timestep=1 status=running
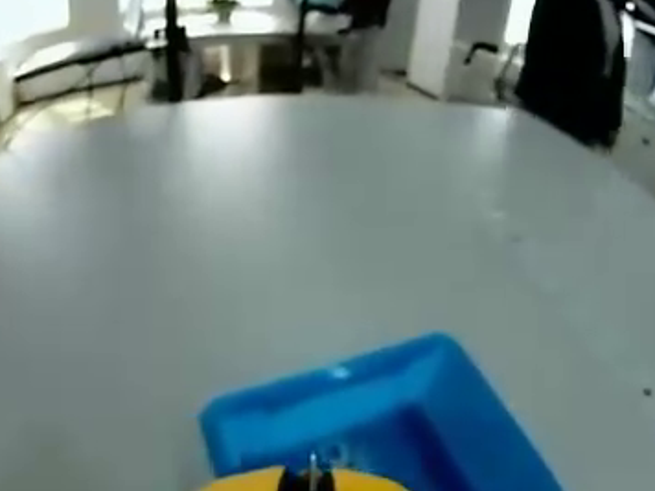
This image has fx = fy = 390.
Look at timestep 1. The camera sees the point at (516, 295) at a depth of 30.9 centimeters.
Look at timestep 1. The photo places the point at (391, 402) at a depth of 19.5 centimeters.
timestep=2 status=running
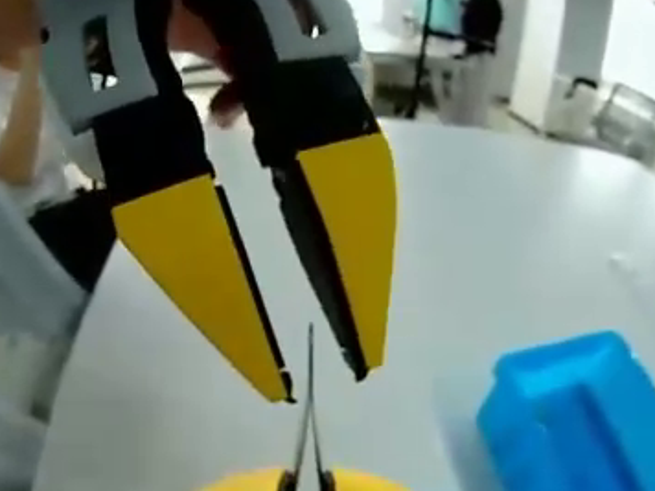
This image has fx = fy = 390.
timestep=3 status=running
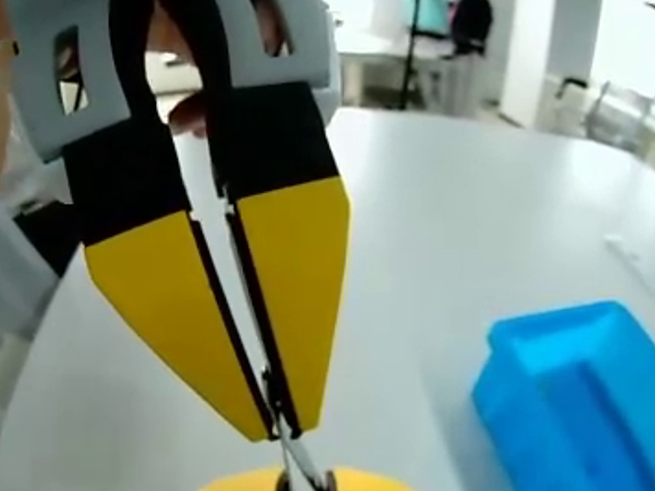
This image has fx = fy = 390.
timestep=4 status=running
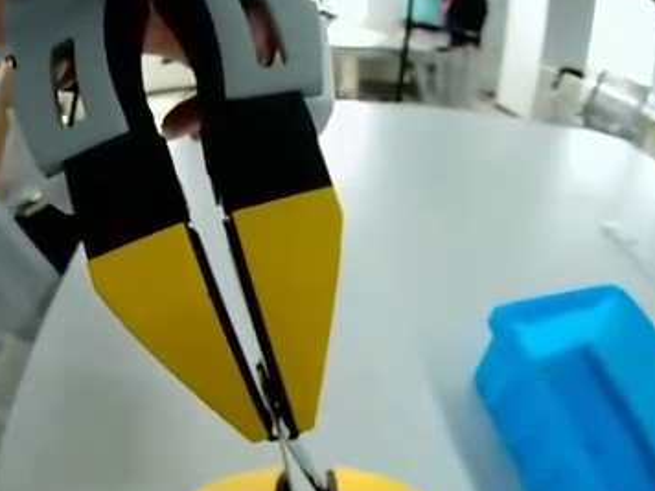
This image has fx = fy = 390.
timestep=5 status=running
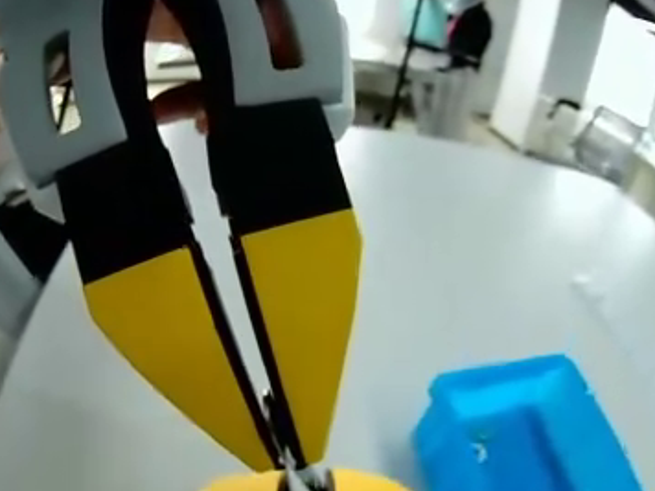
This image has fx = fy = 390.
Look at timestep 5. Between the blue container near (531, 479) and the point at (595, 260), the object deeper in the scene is the point at (595, 260).
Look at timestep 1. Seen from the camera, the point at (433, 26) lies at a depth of 297.9 centimeters.
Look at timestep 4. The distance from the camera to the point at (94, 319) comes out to 24.6 centimeters.
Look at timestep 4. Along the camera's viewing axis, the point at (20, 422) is 16.8 centimeters out.
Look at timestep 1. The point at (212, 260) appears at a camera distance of 30.3 centimeters.
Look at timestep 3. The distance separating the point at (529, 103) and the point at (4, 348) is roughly 367.7 centimeters.
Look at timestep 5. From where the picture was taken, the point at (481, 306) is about 35.9 centimeters away.
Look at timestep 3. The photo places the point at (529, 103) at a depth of 295.0 centimeters.
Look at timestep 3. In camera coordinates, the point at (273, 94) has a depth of 8.1 centimeters.
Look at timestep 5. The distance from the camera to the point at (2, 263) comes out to 22.9 centimeters.
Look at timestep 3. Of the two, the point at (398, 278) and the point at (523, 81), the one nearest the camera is the point at (398, 278).
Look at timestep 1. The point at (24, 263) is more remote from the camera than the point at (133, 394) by 7.3 centimeters.
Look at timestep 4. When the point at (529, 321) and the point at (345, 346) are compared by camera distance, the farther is the point at (345, 346).
